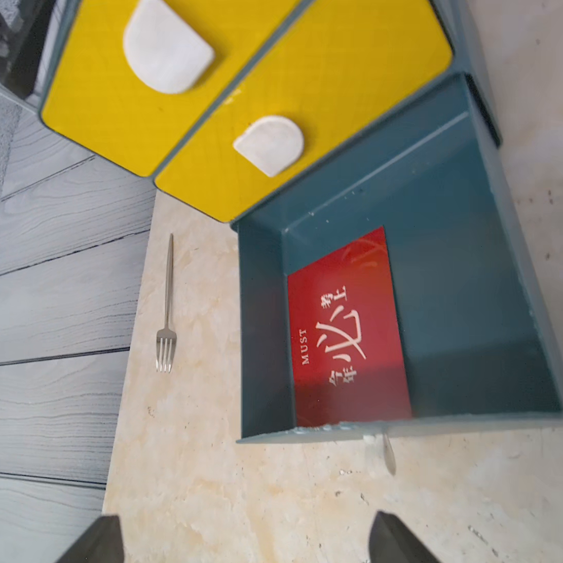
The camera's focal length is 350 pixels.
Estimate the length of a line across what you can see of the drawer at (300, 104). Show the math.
True size ≈ 6.7 cm
Edges: (265, 55), (332, 149)
Size in pixels = √((332 - 265)² + (149 - 55)²) = 115 px
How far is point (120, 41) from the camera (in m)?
0.163
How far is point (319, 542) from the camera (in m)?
0.254
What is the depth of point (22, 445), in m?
0.558
